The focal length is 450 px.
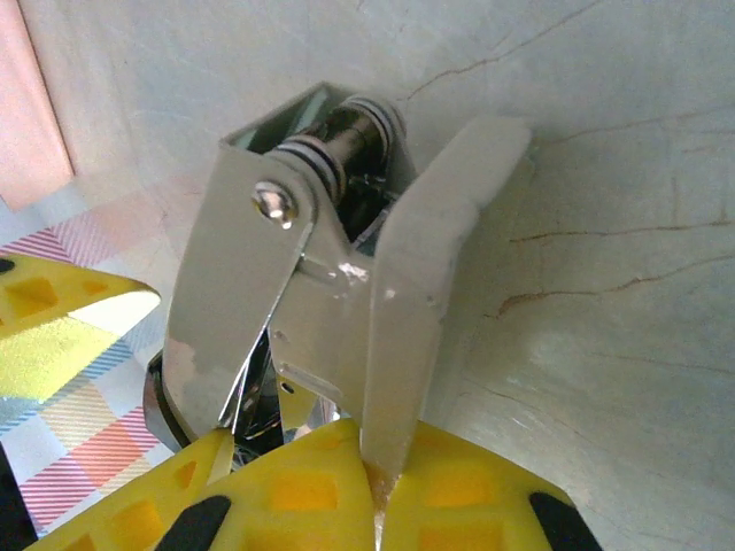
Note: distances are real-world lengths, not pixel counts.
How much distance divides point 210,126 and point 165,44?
2.4 cm

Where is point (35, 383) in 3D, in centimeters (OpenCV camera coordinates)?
(-10.7, 3.5, 14.6)

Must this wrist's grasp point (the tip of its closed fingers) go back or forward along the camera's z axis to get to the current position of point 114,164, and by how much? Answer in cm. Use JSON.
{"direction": "forward", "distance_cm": 13.2}

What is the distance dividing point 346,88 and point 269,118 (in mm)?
17

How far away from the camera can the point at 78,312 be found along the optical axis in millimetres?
127

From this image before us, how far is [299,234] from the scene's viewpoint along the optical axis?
0.06 metres

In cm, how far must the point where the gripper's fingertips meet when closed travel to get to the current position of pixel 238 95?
8.7

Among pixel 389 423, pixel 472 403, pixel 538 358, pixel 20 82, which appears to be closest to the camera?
pixel 389 423

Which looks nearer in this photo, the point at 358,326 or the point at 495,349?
the point at 358,326

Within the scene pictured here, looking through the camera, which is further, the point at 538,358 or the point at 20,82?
the point at 20,82

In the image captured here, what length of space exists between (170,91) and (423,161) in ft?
0.32

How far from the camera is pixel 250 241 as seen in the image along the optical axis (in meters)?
0.07

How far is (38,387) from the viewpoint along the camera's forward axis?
0.15m

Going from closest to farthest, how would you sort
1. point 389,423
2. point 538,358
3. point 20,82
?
point 389,423 < point 538,358 < point 20,82

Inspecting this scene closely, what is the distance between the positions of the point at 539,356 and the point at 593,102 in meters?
0.04

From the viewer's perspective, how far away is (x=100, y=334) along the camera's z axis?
5.70 inches

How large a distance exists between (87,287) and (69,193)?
309 millimetres

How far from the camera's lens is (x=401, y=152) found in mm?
75

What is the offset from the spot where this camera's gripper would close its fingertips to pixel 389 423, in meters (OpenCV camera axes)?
(0.002, -0.015, -0.032)

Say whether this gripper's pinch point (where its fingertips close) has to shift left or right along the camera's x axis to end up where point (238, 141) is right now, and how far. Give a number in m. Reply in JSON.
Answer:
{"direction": "left", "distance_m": 0.020}

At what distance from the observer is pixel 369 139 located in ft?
0.23

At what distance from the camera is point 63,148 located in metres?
0.29

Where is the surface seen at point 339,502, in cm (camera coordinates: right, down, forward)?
(-0.3, 3.1, 6.2)

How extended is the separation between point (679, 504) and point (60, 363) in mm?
167

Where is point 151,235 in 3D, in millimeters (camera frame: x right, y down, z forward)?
(-115, -23, 246)

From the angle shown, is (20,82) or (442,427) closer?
(442,427)

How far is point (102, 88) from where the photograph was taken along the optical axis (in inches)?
7.04
